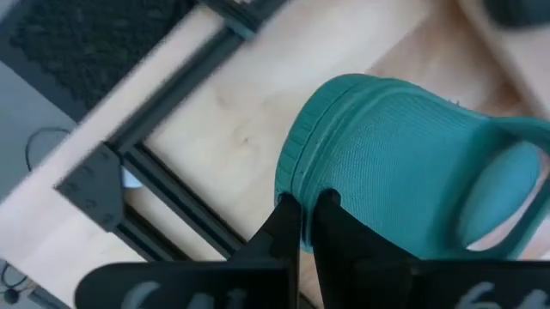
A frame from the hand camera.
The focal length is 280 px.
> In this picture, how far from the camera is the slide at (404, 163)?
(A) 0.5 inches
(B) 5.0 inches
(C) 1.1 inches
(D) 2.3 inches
B
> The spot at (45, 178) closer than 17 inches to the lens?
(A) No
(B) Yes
B
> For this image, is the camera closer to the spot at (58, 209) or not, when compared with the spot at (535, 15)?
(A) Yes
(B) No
B
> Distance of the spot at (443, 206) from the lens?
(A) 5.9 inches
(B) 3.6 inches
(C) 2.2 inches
A
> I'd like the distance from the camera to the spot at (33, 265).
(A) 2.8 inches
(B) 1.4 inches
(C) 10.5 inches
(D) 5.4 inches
C
